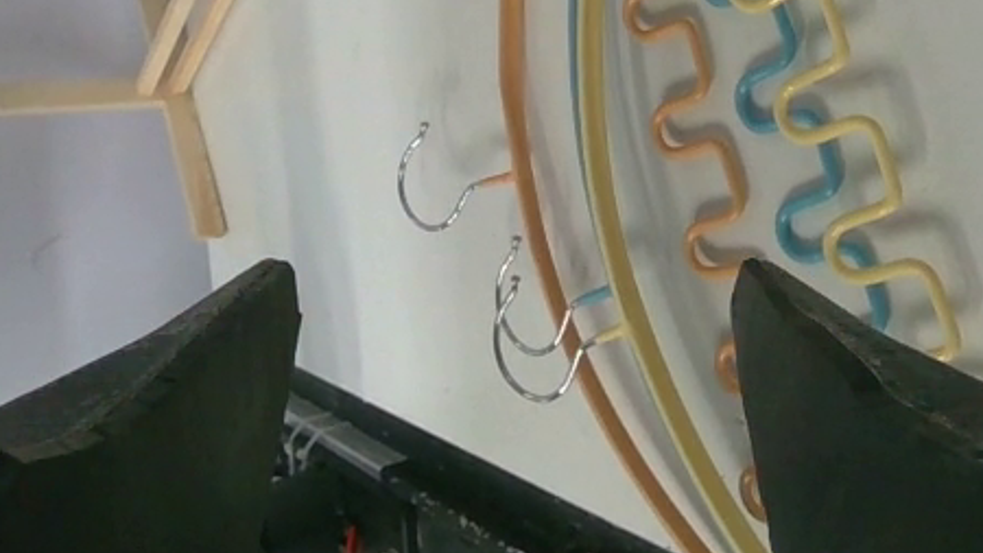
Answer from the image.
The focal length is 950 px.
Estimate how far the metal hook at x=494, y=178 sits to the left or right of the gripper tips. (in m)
That's 0.013 m to the left.
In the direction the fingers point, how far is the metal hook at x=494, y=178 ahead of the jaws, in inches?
Close to 8.0 in.
